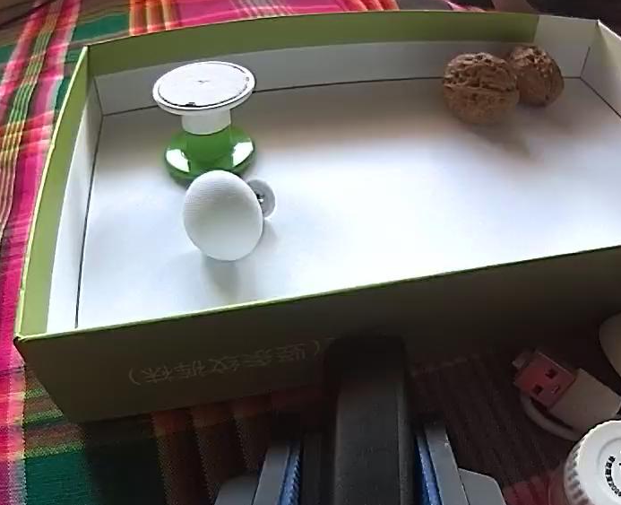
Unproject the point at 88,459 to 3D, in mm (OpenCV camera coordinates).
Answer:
(-56, 50, 122)

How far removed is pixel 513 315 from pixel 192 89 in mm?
121

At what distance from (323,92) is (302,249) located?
3.67 inches

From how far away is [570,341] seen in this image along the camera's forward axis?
14.2 centimetres

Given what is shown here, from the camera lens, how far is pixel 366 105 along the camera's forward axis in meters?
0.224

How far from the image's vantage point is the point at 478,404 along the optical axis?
0.436 feet

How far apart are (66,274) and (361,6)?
24.5 centimetres

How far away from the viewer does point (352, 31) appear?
0.721 ft

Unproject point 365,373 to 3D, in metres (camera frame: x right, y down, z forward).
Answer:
(0.011, 0.025, 0.111)

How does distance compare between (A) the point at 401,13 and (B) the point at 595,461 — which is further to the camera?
(A) the point at 401,13

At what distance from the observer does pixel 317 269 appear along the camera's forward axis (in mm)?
162

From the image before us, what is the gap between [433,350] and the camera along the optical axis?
0.443 ft

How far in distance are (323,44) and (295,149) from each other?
0.054 meters

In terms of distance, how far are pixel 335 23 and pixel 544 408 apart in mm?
168

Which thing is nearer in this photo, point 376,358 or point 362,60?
point 376,358

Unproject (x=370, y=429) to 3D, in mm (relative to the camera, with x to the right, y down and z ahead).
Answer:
(11, 34, 101)

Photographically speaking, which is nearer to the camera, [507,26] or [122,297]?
[122,297]

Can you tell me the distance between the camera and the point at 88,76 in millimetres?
201

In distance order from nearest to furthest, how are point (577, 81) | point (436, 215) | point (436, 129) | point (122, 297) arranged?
1. point (122, 297)
2. point (436, 215)
3. point (436, 129)
4. point (577, 81)

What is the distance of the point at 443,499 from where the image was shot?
0.273ft

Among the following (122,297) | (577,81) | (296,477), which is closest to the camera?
(296,477)

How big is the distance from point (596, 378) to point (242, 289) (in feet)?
0.331

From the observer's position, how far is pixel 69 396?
0.384ft
